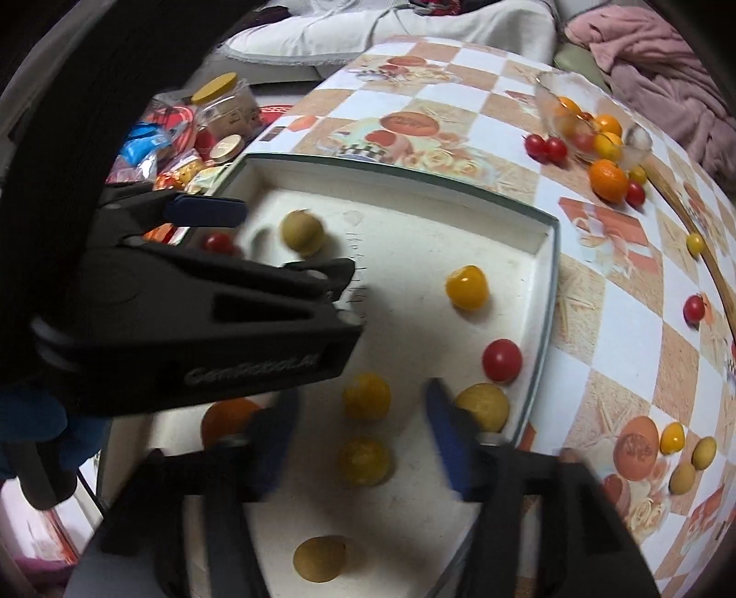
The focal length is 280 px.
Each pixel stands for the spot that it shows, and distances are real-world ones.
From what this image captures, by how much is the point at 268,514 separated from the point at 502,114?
360 mm

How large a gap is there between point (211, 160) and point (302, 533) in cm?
59.8

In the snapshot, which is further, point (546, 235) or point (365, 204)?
point (365, 204)

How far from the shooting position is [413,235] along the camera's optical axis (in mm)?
161

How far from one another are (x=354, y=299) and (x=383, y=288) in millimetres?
17

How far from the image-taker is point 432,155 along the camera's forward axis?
184mm

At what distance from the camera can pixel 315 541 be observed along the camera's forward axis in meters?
0.101

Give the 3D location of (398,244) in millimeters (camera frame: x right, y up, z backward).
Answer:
(21, 41, -160)

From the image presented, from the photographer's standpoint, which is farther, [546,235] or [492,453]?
[546,235]

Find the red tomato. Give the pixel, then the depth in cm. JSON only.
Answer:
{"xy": [503, 360], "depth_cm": 11.5}

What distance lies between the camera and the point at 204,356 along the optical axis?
0.162 ft

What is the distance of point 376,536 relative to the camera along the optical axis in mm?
110

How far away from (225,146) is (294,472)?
22.24 inches

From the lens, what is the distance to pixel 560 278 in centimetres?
14.0

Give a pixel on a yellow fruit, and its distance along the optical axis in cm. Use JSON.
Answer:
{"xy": [367, 397], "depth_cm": 12.2}

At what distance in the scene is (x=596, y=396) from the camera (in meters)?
0.114

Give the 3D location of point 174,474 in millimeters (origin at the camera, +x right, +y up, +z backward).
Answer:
(-56, -48, -61)

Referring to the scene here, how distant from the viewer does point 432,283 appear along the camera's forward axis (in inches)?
5.86

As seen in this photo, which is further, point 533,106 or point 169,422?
point 533,106
